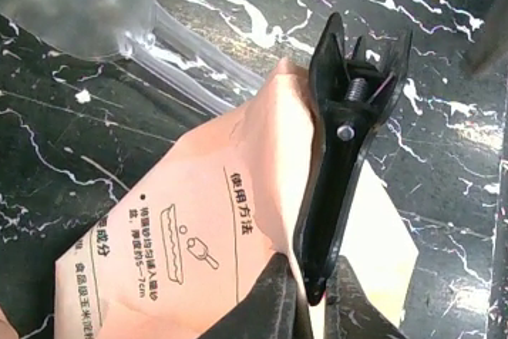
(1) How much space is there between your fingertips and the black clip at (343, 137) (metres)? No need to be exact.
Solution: Around 0.04 metres to the black clip at (343, 137).
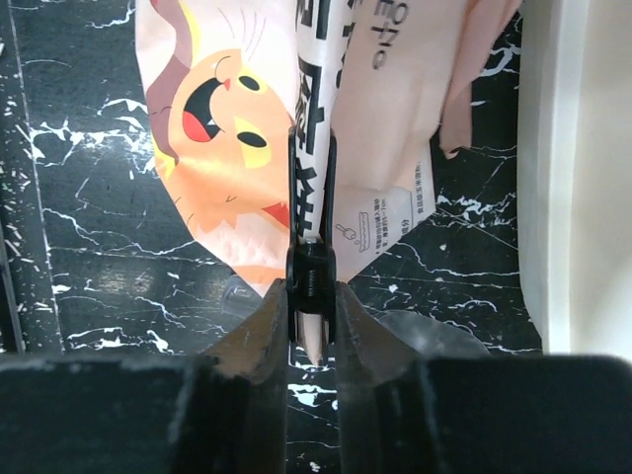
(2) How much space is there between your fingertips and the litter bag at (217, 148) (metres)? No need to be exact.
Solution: Around 0.08 metres to the litter bag at (217, 148).
